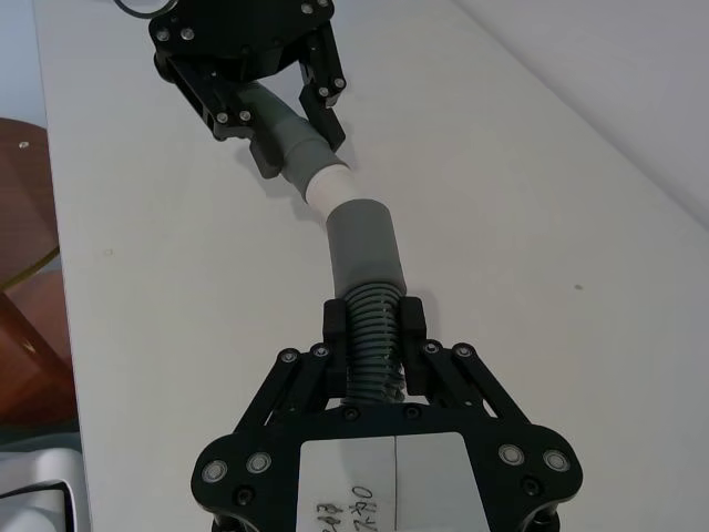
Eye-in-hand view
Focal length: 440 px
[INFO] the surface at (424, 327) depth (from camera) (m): 0.155
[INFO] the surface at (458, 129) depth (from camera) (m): 0.381
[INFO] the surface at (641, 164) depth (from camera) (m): 0.371
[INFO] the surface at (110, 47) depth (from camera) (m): 0.424
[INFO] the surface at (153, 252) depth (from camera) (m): 0.293
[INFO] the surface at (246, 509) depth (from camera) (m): 0.094
